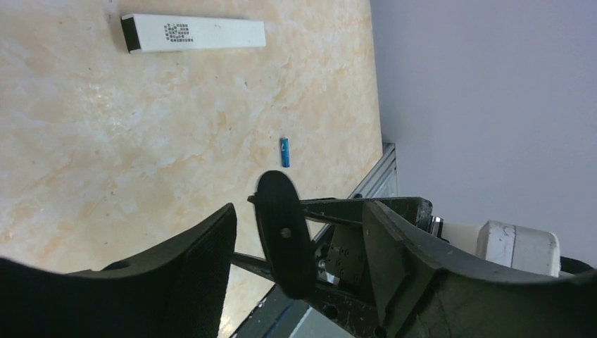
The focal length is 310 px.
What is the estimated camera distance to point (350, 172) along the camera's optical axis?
0.64 metres

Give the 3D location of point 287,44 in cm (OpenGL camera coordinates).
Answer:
(-2.2, 17.5, -42.6)

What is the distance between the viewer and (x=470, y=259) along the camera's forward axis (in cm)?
7.9

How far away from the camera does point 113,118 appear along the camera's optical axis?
0.26 metres

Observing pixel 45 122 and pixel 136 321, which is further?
pixel 45 122

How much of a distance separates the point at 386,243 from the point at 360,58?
554 millimetres

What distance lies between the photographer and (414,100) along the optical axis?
71.7 cm

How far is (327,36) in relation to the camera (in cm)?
50.2

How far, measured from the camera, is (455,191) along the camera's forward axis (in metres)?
0.78

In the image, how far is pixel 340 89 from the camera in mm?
557

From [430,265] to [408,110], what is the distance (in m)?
0.72

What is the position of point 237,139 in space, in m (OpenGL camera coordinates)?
(-0.082, 0.036, -0.377)

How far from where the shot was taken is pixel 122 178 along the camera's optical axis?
10.81 inches

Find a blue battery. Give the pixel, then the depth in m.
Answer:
(284, 153), 0.446 m

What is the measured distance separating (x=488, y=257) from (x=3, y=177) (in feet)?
0.98

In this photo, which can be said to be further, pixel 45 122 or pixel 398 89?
pixel 398 89

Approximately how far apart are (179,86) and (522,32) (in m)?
0.59

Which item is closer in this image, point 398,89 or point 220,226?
point 220,226
